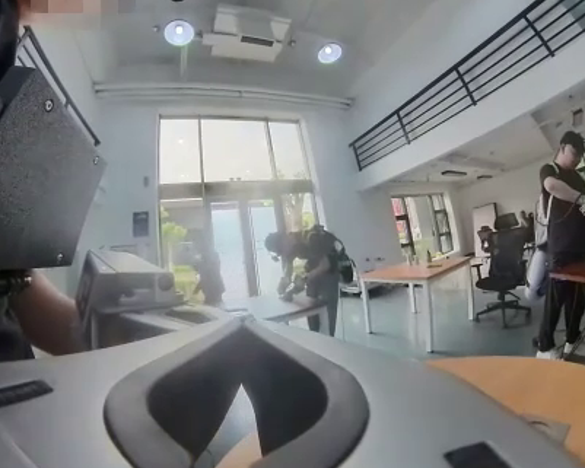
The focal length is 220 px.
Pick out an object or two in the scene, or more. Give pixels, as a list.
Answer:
- table [550, 395]

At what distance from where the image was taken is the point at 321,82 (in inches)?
265.25

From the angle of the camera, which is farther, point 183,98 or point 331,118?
point 331,118

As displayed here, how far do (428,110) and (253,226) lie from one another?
5493 millimetres

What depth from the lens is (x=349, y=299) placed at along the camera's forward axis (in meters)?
5.958

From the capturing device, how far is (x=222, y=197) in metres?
5.662

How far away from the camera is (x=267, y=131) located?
651.7 cm

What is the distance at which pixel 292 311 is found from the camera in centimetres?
219.5

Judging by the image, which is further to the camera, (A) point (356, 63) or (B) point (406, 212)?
(B) point (406, 212)

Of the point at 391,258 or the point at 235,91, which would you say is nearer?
the point at 235,91

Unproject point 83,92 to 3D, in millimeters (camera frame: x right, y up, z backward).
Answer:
(-4631, 3173, -2941)

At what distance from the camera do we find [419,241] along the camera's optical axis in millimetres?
8361

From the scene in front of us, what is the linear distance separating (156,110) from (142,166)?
5.899 feet

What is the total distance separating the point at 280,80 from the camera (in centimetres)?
597.9

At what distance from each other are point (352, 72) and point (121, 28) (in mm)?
7140

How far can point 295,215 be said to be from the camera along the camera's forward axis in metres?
6.650

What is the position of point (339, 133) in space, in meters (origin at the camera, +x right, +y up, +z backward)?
(1.721, 3.437, -7.250)

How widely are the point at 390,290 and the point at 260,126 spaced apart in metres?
6.268
